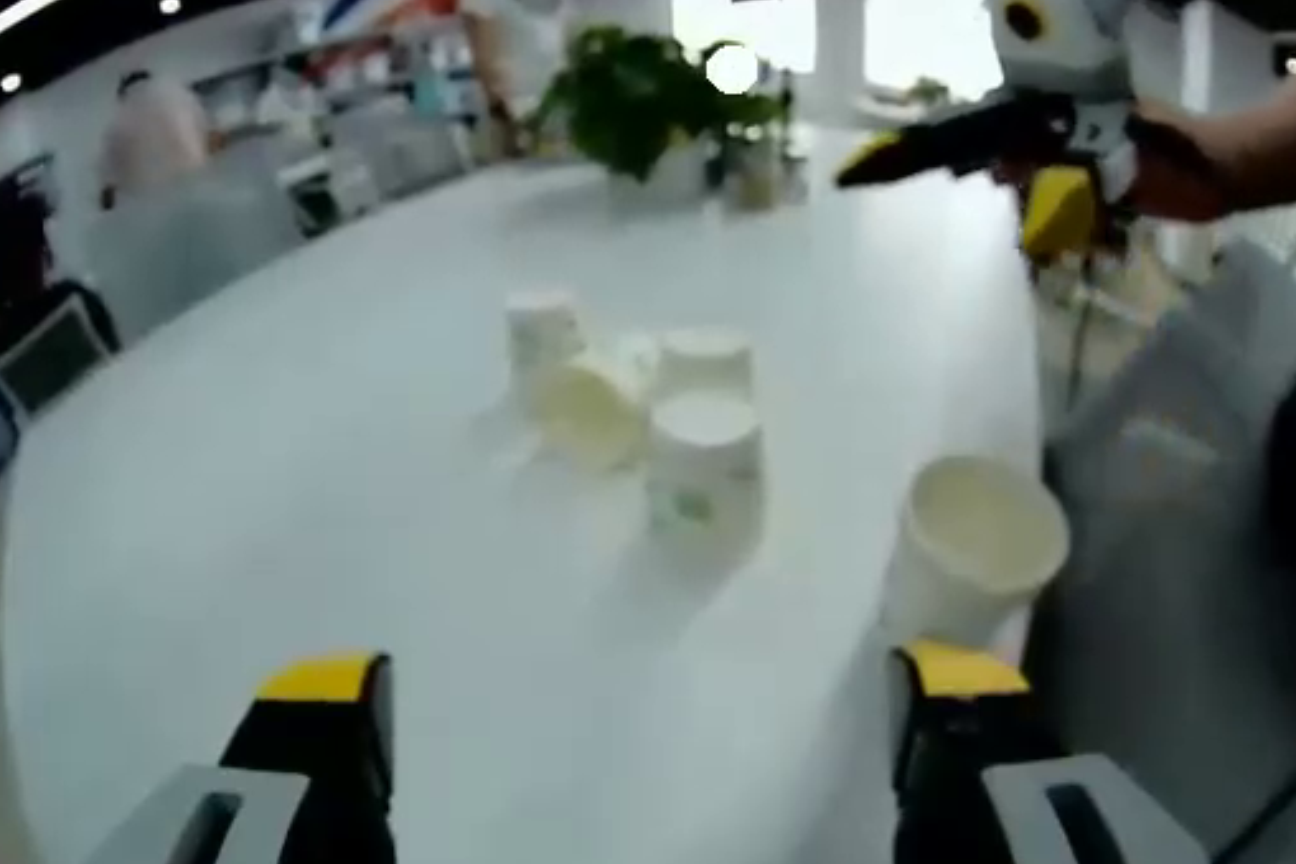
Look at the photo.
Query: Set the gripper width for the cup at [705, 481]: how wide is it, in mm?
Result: About 55 mm.
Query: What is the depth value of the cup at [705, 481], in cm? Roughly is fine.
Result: About 25 cm.
